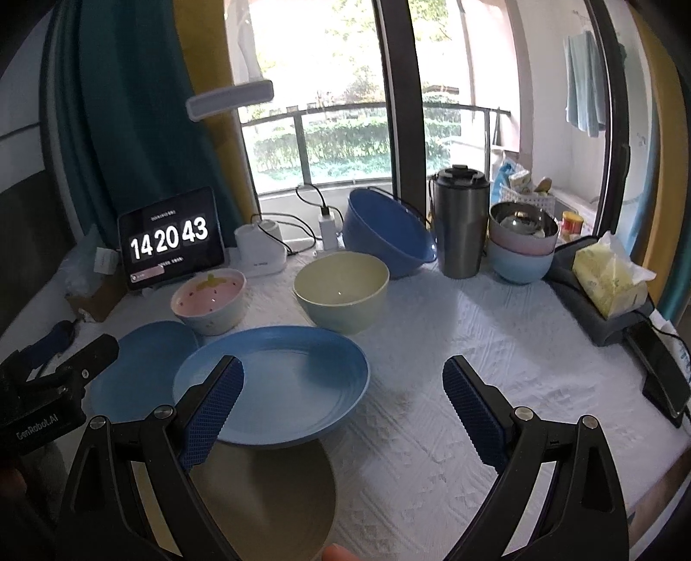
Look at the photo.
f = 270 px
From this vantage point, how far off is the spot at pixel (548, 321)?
~29.3 centimetres
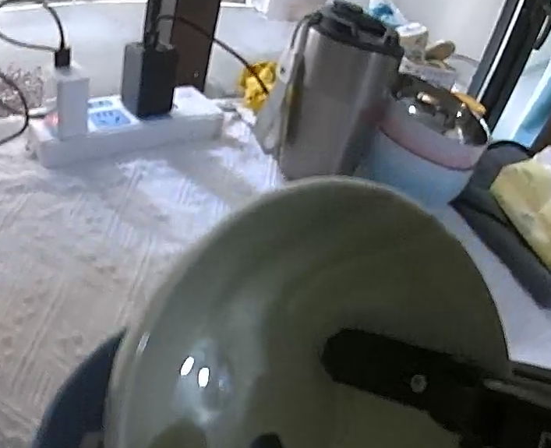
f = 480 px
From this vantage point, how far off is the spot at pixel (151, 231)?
~34.7 centimetres
